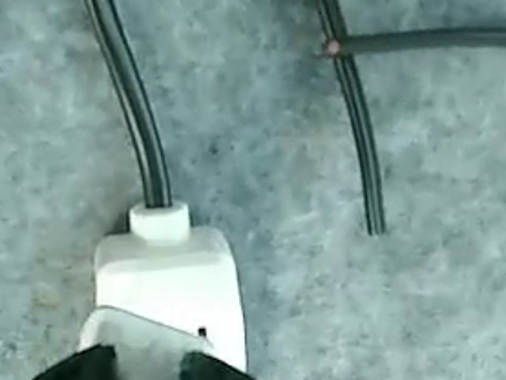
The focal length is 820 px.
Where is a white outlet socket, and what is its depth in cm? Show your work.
Pixel: (168, 271)
Edges: (104, 239), (239, 298)
Apparent span = sqrt((239 - 104)^2 + (298 - 239)^2) = 147 px
Real span ≈ 3.0 cm
Distance from the camera = focal length * real span / apparent span = 820 * 3.0 / 147 = 16.7 cm
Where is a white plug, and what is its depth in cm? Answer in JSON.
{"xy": [143, 353], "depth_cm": 13.6}
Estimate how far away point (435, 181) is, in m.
0.180
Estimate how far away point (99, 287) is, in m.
0.159
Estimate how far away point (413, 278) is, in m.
0.188
